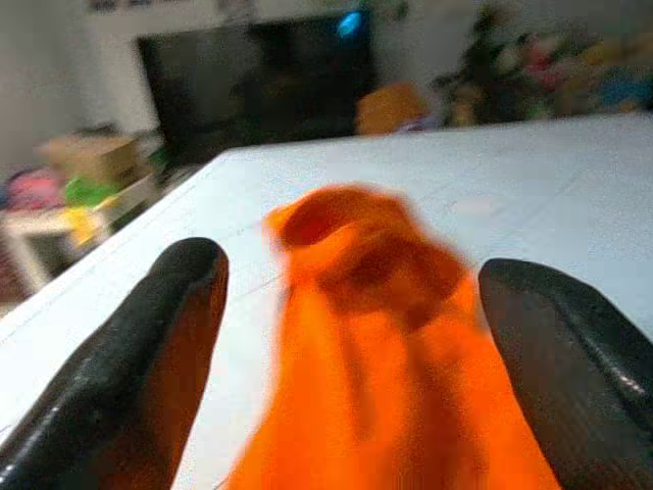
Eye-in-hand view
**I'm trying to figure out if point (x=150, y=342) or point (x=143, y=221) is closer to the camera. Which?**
Point (x=150, y=342).

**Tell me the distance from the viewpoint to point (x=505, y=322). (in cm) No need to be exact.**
9 centimeters.

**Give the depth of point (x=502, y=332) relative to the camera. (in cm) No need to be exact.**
9 centimeters.

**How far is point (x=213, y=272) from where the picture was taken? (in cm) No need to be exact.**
9 centimeters.

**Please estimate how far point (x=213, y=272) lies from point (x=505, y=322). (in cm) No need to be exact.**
6 centimeters.

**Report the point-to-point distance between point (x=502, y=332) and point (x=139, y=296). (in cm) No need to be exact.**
7 centimeters.

